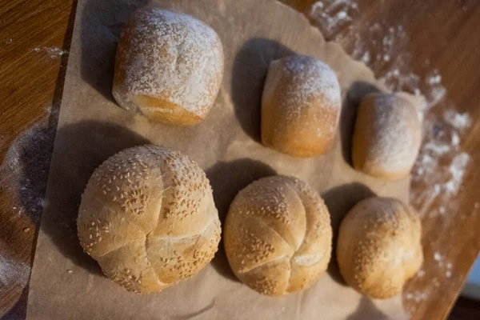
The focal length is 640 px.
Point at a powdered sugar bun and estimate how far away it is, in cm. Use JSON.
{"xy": [168, 66], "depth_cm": 46.7}
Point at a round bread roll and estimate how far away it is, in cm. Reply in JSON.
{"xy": [149, 218], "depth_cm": 44.8}
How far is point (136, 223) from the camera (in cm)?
44.5
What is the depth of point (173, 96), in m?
0.470
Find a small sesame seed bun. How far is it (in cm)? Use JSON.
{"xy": [278, 235], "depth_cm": 50.0}
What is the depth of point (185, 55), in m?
0.471
